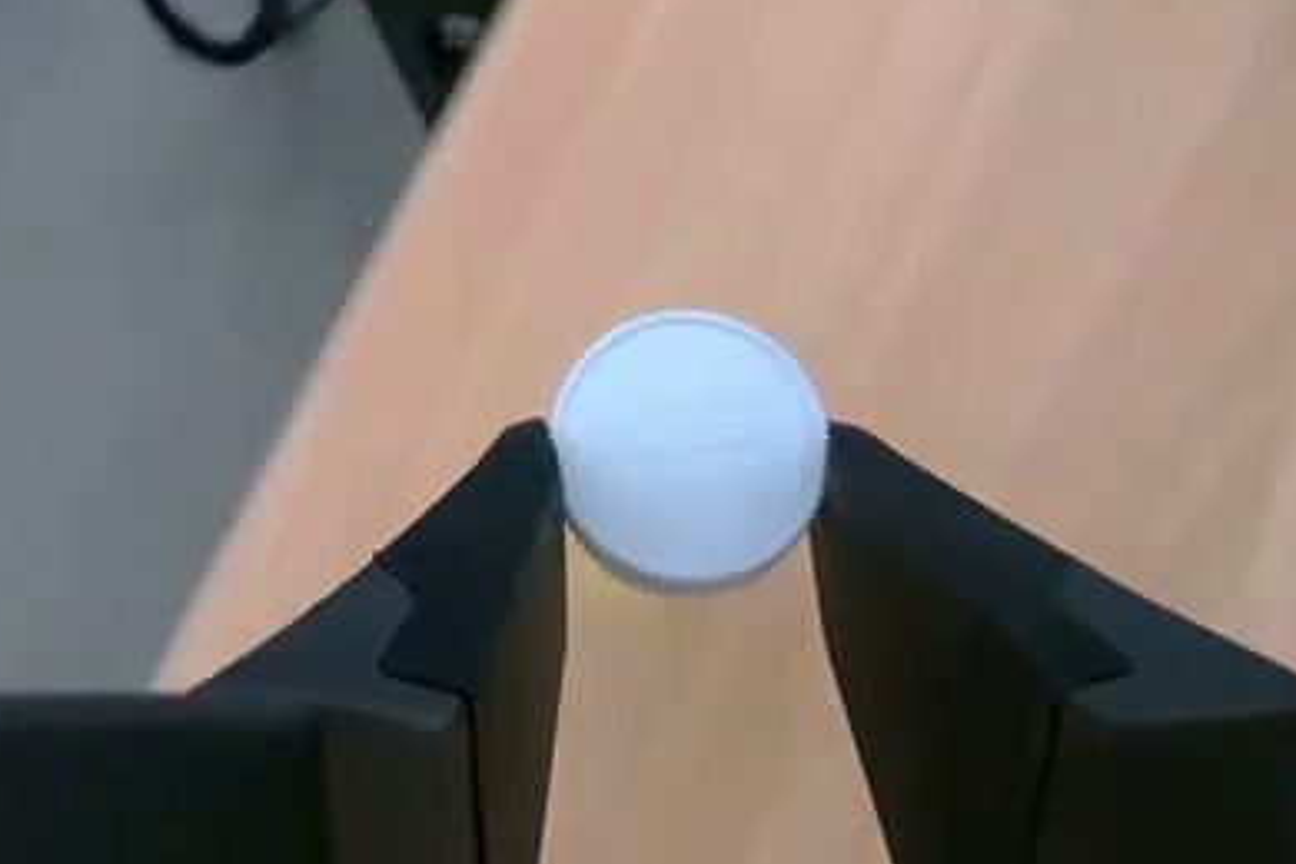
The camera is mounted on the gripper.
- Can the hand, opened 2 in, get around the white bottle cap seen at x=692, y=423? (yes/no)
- yes
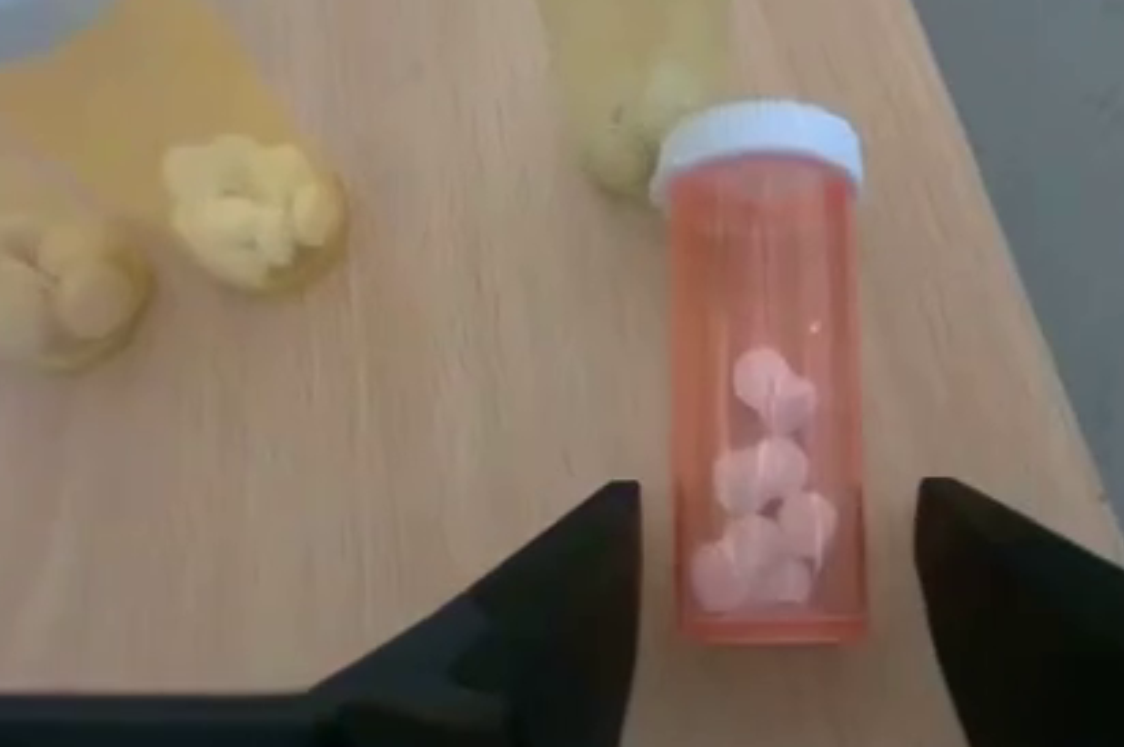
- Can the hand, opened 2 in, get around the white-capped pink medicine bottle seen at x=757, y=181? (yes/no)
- yes
